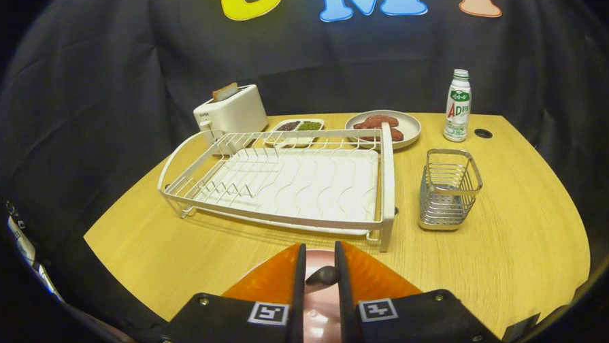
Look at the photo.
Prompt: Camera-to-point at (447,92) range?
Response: 54.5 cm

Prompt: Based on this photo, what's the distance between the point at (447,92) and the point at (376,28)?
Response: 31.4 cm

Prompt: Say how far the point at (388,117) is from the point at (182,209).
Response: 57.2 cm

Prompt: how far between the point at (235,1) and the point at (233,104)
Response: 49.0 cm

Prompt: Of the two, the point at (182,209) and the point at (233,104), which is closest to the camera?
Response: the point at (182,209)

